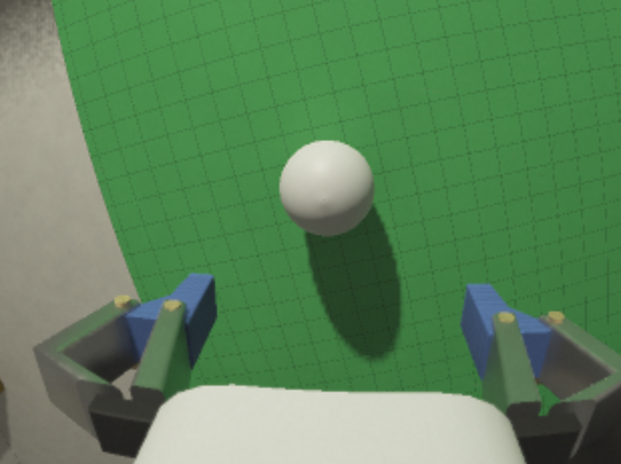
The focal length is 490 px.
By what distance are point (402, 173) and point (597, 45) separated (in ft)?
0.530

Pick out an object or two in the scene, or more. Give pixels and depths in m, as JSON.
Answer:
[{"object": "ball", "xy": [326, 187], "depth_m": 0.263}]

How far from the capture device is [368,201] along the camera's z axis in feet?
0.912

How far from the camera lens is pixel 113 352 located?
0.409 feet

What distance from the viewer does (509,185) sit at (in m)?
0.309

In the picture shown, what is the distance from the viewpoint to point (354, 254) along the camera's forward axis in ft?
1.098

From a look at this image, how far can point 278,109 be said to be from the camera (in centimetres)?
30.6

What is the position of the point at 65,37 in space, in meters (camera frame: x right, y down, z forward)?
(-0.176, -0.134, 0.299)

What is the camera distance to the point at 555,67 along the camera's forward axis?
279 millimetres

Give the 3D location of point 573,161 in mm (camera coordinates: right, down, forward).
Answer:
(180, -45, 299)

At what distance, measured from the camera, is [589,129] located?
0.953ft

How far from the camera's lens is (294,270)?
34.3 centimetres
